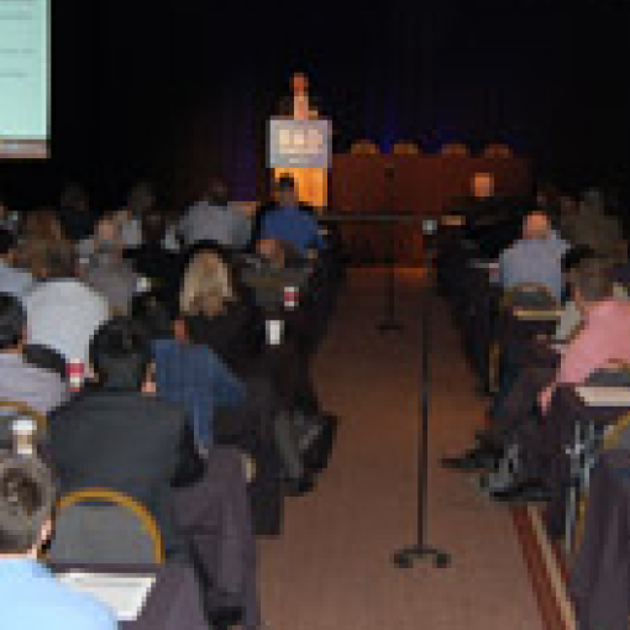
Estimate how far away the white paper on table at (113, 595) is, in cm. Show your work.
Edges: (58, 574), (156, 578)
Physical span ≈ 26.1 cm
Span in the image = √((156 - 58)² + (578 - 574)²) = 98 px
Focal length ≈ 1590 px
Depth = focal length · physical span / span in the image = 1590 · 26.1 / 98 = 423.5 cm
